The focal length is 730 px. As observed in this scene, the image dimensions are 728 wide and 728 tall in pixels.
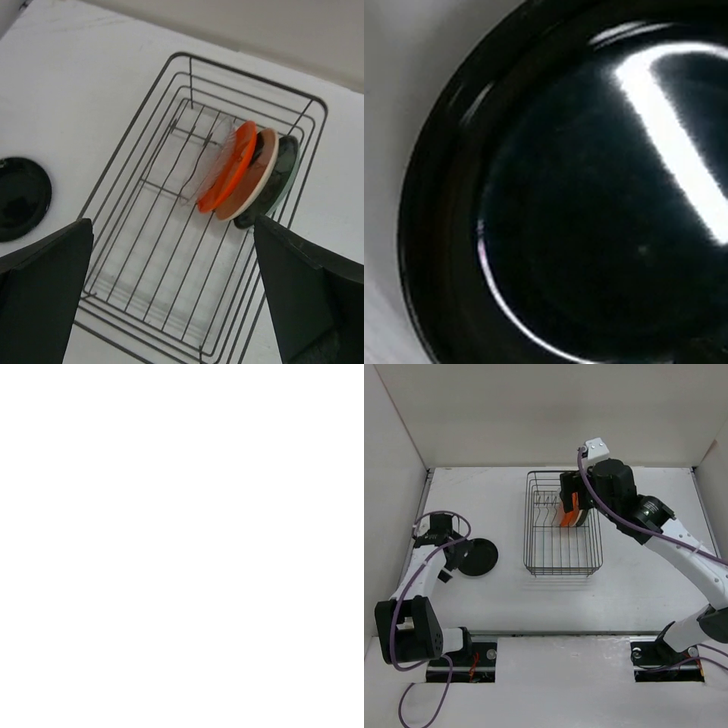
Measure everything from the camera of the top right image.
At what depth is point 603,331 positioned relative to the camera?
0.217 metres

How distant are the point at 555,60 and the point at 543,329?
0.077 metres

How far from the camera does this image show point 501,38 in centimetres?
17.8

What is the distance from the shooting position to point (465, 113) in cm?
18.1

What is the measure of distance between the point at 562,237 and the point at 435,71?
0.186 ft

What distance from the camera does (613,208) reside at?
205mm

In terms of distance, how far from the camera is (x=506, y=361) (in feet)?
0.675

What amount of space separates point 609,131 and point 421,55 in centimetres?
5.3

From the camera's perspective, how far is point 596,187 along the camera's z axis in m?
0.202

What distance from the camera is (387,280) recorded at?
202mm

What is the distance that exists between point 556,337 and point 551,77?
76 mm

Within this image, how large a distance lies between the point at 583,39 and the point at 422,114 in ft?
0.145

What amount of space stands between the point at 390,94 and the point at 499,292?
0.200ft

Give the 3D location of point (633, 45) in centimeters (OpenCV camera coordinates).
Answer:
(2.1, -3.3, 19.0)

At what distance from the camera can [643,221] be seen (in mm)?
209

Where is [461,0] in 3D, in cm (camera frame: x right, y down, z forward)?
(-2.1, -4.3, 18.2)

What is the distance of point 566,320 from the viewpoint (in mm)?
213

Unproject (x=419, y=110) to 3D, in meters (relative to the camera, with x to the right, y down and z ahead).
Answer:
(-0.033, -0.018, 0.189)
